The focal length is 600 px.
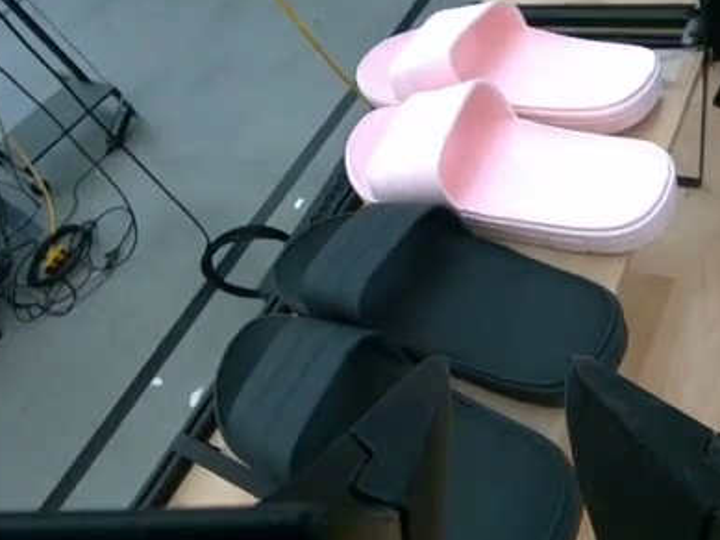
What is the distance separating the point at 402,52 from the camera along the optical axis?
0.483 meters

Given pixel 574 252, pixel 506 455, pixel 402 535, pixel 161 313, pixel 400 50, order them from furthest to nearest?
1. pixel 161 313
2. pixel 400 50
3. pixel 574 252
4. pixel 506 455
5. pixel 402 535

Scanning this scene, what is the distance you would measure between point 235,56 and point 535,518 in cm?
286.9

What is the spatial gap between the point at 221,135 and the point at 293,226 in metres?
0.706

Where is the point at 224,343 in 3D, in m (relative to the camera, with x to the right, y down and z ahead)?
(-0.391, 0.218, 1.859)

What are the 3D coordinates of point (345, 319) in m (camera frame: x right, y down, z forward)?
(-0.007, 0.029, 0.353)

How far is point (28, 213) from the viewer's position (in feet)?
8.852

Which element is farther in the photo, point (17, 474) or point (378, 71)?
point (17, 474)

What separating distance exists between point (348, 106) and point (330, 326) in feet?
6.729

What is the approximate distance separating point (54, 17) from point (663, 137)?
14.283ft

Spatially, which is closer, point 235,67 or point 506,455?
point 506,455

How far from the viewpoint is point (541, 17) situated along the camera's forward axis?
2.407 feet

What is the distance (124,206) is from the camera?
2.500 m

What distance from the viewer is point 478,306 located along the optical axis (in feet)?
1.119

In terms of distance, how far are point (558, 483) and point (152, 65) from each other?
3.235 m

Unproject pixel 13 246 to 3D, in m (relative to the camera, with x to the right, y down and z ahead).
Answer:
(-1.358, -0.092, 2.601)

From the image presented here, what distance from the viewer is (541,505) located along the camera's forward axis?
0.845ft

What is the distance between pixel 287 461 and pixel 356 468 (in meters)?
0.258

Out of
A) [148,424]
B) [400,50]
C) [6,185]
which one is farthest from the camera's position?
[6,185]

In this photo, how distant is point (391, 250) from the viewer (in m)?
0.349

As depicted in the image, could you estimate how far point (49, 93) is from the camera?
10.314 ft

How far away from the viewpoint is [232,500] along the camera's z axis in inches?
21.51

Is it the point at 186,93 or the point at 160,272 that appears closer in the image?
the point at 160,272
